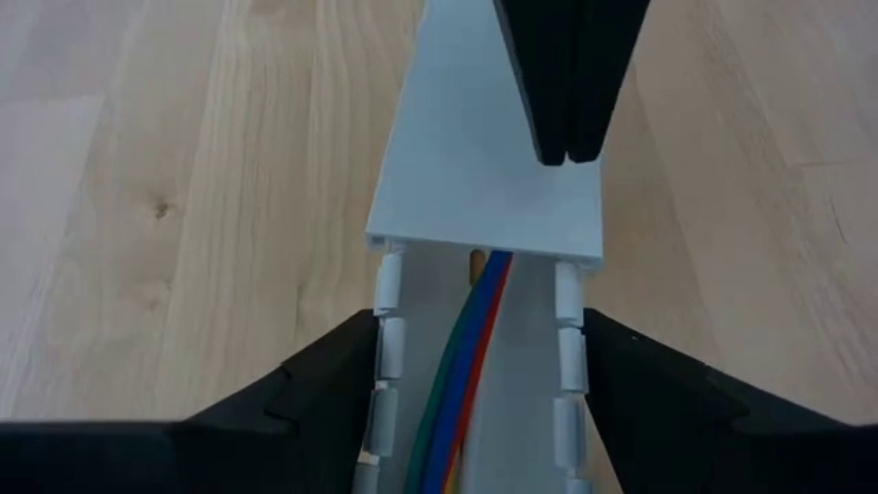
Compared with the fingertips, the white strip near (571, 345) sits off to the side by 1.7 cm to the right.
